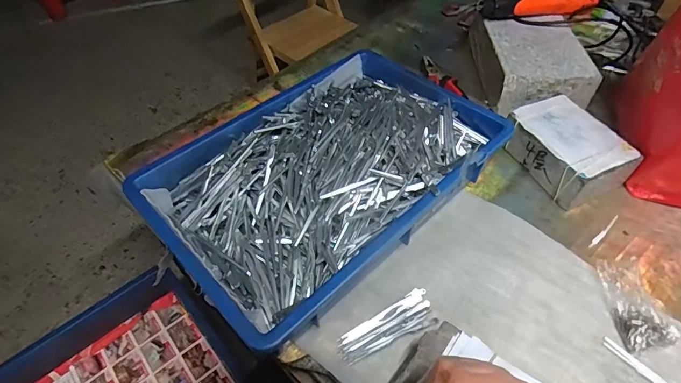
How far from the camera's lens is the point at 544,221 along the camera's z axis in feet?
1.714

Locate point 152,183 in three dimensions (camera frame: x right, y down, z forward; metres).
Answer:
(-0.228, -0.010, 0.490)

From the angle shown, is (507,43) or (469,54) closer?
(507,43)

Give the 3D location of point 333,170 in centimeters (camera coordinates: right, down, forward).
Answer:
(-0.8, -2.6, 49.1)

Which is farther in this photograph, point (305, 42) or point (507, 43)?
point (305, 42)

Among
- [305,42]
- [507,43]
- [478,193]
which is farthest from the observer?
[305,42]

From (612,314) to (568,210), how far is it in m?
0.147

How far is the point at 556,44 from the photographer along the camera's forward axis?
2.064 ft

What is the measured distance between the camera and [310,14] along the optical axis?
119.8 cm

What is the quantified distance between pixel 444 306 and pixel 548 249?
151 mm

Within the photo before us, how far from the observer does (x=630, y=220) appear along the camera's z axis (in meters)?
0.517

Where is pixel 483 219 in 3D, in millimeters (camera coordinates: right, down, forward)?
(183, 36, 516)

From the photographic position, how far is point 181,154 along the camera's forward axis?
1.648ft

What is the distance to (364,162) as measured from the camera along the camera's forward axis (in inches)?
19.50

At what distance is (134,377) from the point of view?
0.653 metres

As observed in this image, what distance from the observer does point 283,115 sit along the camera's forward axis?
556 mm

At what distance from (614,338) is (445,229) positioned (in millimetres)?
205

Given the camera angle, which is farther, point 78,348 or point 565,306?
point 78,348

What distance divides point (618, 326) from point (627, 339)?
0.013m

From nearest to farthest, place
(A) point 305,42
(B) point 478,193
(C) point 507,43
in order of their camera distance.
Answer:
(B) point 478,193 < (C) point 507,43 < (A) point 305,42

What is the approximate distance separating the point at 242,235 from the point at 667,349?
46.4 centimetres

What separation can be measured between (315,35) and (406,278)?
0.951m

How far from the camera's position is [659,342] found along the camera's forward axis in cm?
41.5
